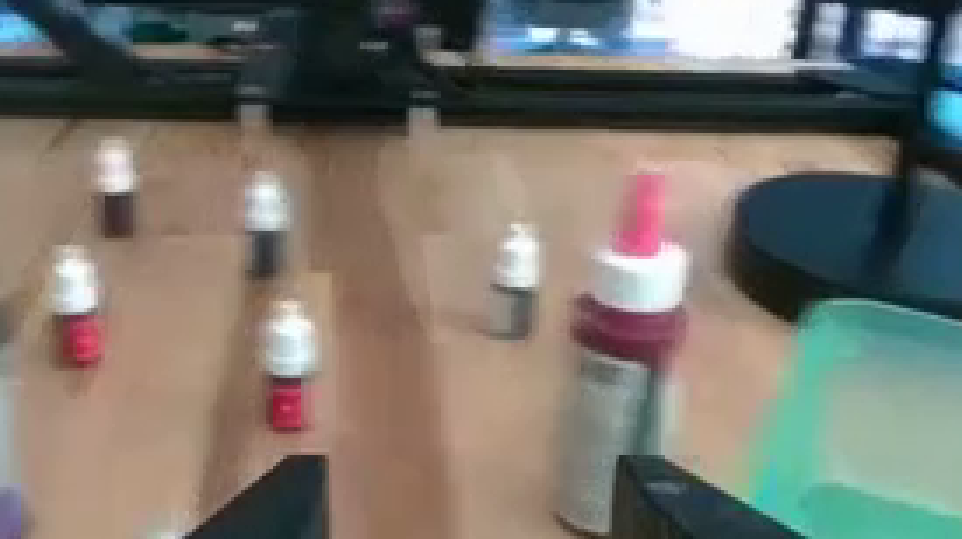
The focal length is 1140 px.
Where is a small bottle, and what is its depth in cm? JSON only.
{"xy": [641, 267], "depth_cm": 32.7}
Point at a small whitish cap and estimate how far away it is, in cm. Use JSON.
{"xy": [292, 334], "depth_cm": 40.6}
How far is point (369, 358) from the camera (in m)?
0.465
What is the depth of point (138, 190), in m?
0.620
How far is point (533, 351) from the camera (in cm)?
47.5
